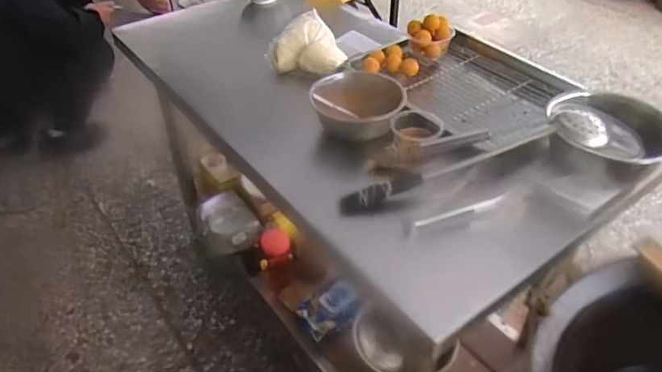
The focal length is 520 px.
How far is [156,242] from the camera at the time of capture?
1.88 metres

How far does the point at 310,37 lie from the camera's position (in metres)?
1.15

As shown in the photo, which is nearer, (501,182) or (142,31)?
(501,182)

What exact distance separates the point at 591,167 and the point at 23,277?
185.1 cm

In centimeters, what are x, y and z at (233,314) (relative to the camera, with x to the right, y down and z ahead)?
(-30.2, 40.0, 160.6)

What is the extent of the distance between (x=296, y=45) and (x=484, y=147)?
19.06 inches

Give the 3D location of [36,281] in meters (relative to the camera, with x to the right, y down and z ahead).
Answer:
(-1.047, 0.339, 1.824)

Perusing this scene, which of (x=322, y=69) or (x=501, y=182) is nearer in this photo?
(x=501, y=182)

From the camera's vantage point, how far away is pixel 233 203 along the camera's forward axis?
1.58 m

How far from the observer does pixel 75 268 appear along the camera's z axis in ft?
5.99

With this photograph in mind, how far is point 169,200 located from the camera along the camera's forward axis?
79.95 inches

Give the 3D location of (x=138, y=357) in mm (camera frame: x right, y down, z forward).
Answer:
(-566, 504, 1514)

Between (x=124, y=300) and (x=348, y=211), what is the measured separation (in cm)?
117.7

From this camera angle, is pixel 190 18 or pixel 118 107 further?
pixel 118 107

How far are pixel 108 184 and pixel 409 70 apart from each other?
4.884 feet

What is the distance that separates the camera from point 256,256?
5.048 ft

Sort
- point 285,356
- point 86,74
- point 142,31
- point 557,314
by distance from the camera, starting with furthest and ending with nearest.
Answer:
1. point 86,74
2. point 285,356
3. point 142,31
4. point 557,314

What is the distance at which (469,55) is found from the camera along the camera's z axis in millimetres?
1222

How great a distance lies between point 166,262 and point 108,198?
0.44m

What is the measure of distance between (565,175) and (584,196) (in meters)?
0.05

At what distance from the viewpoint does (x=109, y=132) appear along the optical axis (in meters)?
2.20

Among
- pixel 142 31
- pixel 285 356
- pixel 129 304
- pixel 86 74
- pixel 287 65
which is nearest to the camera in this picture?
pixel 287 65

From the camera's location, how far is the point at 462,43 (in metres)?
1.25
